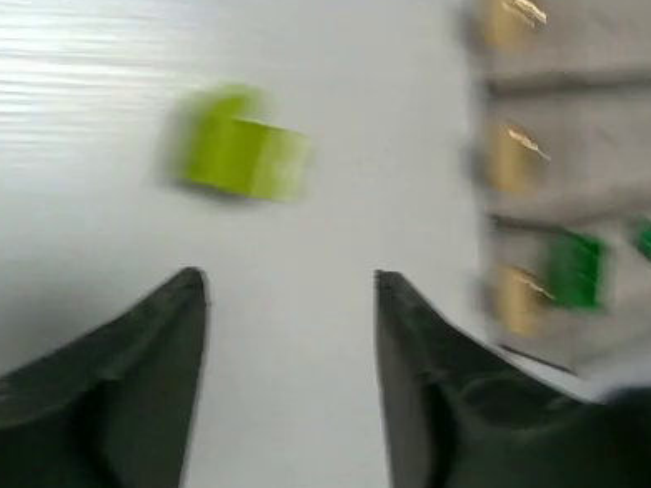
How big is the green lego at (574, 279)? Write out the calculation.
Physical size: about 4.2 cm
Opposite edges: (573, 308), (578, 233)
Size in pixels = sqrt((578 - 573)^2 + (308 - 233)^2) = 75 px
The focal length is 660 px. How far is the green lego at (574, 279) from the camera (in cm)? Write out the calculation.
Depth = focal length * physical size / size in pixels = 660 * 4.2 / 75 = 37.0 cm
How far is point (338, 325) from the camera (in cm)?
34.8
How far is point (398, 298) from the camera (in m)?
0.122
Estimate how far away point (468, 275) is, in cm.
38.5
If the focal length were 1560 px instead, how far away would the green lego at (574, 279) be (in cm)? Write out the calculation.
Depth = focal length * physical size / size in pixels = 1560 * 4.2 / 75 = 87.4 cm
